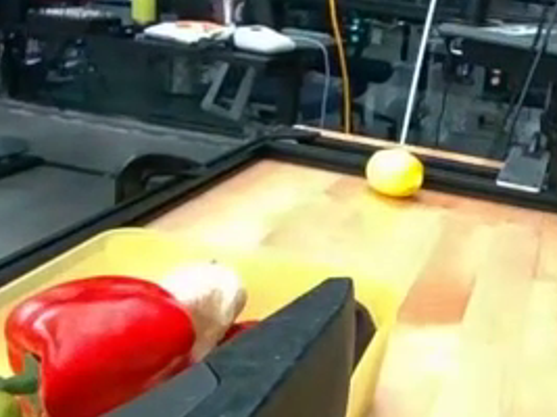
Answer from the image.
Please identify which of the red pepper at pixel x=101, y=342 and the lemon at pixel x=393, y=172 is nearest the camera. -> the red pepper
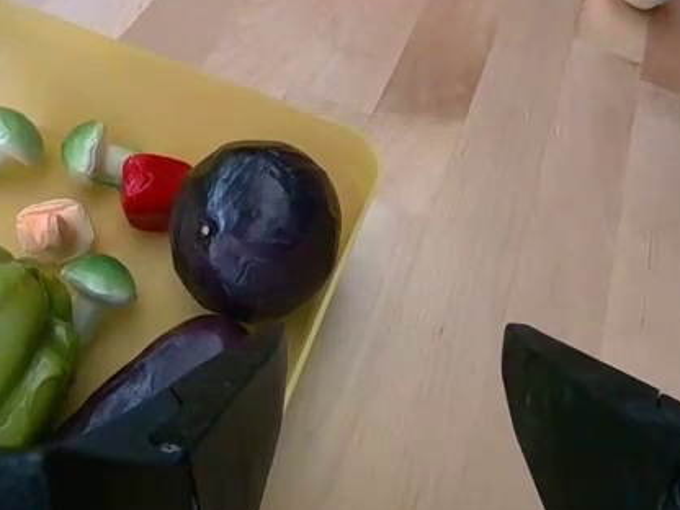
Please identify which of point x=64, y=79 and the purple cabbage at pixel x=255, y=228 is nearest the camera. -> the purple cabbage at pixel x=255, y=228
